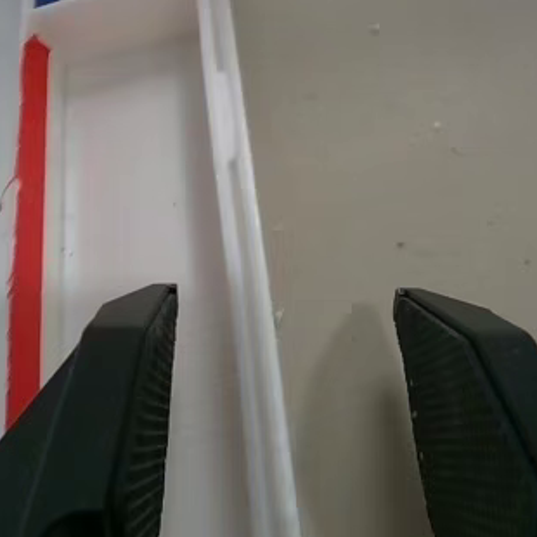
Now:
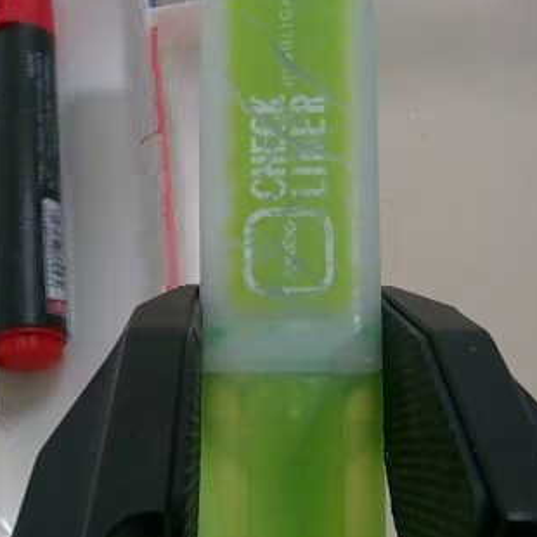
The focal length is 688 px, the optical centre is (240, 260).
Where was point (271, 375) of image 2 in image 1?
out of view
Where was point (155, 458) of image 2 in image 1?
on the gripper
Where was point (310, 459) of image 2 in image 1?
out of view
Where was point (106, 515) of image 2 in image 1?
on the gripper
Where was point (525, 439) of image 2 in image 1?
on the gripper
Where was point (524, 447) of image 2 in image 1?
on the gripper
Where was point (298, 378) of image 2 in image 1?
out of view
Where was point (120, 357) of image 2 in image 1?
on the gripper
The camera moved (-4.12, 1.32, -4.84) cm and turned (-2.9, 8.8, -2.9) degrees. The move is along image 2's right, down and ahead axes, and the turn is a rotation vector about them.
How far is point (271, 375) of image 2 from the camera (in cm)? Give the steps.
Match in image 1: out of view, so can't triangulate
Estimated depth ≈ 8.9 cm
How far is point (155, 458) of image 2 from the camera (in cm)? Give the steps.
Match in image 1: it moves with the camera, so can't triangulate
Estimated depth ≈ 6.2 cm
